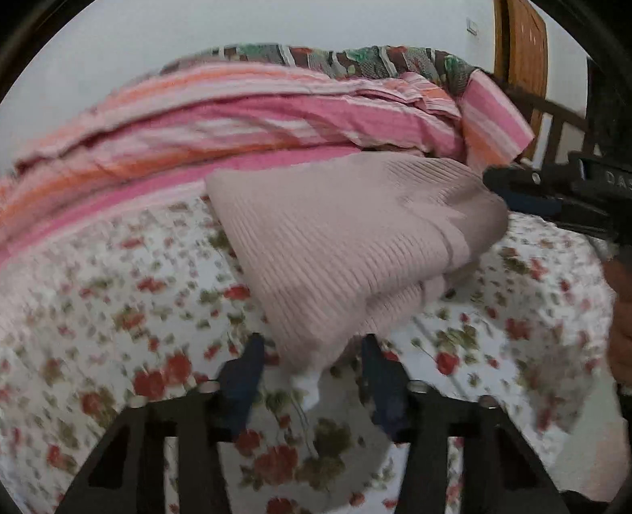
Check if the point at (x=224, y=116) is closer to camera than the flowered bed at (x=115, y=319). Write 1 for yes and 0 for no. 0
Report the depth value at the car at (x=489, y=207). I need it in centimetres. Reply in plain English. No car in view, so I can't say.
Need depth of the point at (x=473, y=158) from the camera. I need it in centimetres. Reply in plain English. Somewhere near 48.0 cm.
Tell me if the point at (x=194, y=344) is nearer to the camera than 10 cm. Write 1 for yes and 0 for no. 0
